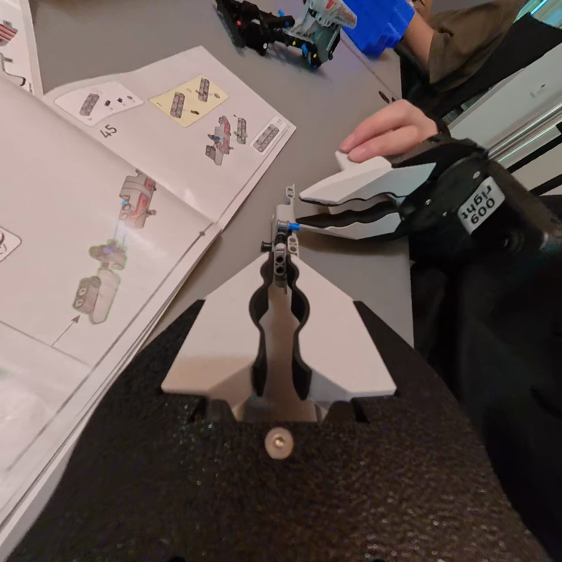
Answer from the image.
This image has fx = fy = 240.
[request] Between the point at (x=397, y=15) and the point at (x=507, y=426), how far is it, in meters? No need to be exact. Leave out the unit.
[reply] 0.96
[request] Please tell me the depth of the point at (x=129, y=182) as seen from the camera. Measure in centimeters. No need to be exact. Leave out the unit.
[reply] 13
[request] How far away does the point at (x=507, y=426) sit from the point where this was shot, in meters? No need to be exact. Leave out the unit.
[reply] 0.21
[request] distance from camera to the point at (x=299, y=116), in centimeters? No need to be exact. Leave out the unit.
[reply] 30
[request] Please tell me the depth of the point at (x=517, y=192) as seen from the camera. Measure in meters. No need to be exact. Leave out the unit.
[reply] 0.18
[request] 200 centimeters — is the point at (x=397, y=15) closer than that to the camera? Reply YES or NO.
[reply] YES
